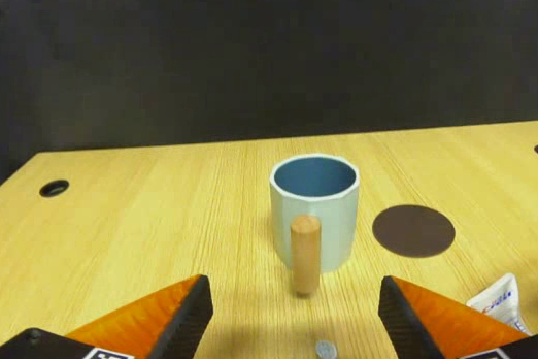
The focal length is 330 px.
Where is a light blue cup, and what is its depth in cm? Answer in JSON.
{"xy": [314, 178], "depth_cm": 30.4}
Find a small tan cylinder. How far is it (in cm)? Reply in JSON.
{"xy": [305, 228], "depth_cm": 21.4}
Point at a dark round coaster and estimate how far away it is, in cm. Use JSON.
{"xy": [410, 228], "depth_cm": 31.2}
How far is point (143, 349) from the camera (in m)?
0.079
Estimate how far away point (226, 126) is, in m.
0.552
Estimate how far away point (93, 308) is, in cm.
22.0
